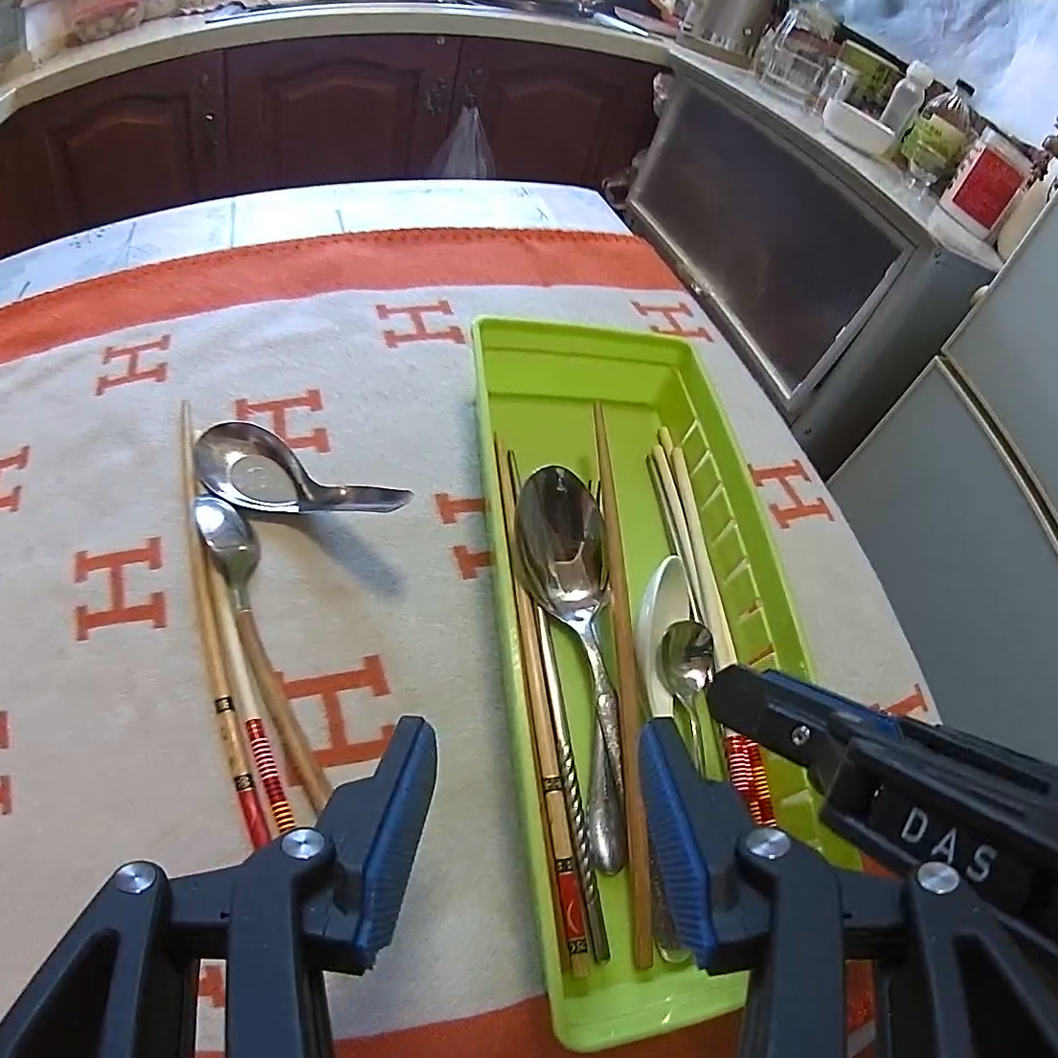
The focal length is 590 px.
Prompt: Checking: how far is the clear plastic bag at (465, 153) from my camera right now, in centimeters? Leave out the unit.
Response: 79.1

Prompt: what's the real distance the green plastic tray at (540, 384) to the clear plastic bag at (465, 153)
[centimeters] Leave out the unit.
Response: 77.7

